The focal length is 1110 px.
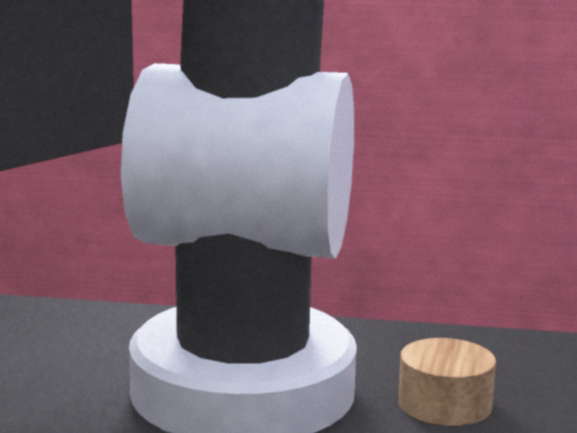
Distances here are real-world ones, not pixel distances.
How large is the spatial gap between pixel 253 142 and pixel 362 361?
18.7cm

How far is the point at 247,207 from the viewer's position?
521 mm

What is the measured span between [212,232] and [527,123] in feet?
1.605

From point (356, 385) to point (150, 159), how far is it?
183 millimetres

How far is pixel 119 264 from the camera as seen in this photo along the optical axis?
1.040 m

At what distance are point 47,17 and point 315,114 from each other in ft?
0.572

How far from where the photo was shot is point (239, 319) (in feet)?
1.799

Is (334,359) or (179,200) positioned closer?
(179,200)

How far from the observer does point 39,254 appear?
1.047 metres

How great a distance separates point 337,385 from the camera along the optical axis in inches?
22.00

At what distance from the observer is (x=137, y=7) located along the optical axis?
3.171ft

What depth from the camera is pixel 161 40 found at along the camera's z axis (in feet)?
3.190

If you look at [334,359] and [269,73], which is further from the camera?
[334,359]

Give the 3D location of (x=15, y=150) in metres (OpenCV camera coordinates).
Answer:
(-0.147, -0.036, 0.596)

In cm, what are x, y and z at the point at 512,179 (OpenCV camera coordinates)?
(19.6, -3.2, 96.8)

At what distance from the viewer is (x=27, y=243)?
1.046 meters
